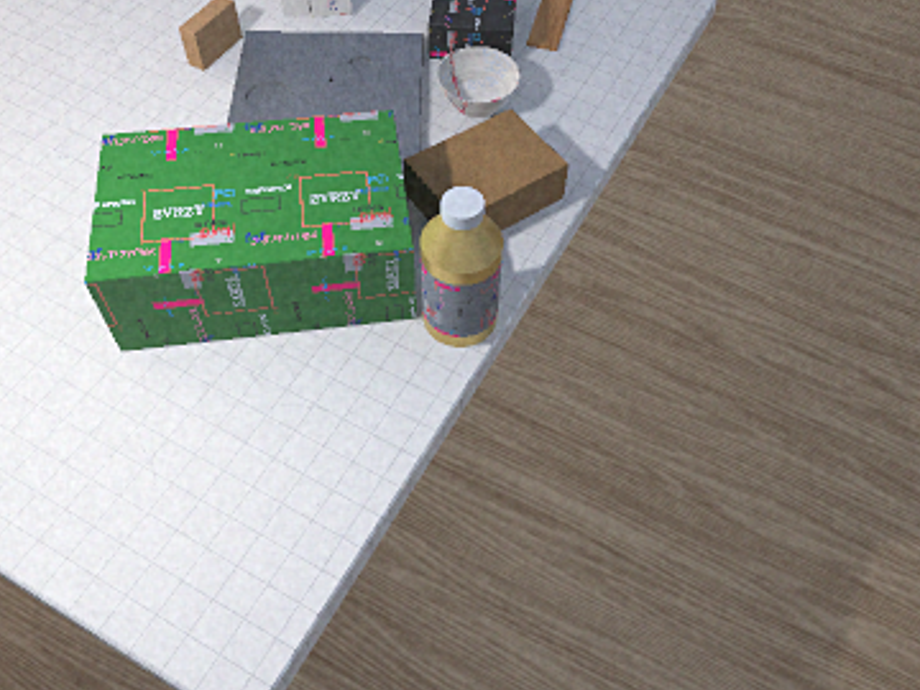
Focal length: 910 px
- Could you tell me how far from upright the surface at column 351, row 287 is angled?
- 0°
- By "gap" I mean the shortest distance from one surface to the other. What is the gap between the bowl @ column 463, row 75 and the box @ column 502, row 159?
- 2.4 cm
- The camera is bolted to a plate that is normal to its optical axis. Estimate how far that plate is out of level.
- 33°
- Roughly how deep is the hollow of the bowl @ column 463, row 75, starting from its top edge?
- 3.0 cm
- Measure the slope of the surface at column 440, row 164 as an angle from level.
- 0°
